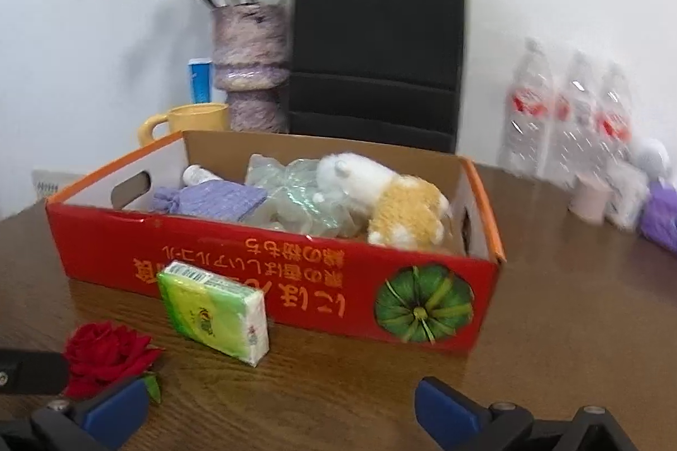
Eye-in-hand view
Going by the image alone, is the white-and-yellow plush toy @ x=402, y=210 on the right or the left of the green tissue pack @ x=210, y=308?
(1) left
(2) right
(2)
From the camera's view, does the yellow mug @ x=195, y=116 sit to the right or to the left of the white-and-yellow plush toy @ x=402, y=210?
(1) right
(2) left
(2)
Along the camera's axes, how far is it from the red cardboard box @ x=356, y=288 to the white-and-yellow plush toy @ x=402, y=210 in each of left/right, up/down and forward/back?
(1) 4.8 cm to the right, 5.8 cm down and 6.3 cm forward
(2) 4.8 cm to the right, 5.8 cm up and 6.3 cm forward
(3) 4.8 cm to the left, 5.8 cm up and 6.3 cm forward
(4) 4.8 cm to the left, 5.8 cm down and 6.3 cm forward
(2)
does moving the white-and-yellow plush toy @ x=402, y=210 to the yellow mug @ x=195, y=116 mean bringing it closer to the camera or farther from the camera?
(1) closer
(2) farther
(2)
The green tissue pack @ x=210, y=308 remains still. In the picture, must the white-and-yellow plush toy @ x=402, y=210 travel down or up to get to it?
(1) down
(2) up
(1)
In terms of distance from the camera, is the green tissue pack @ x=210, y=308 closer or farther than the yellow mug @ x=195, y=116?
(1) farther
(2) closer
(2)
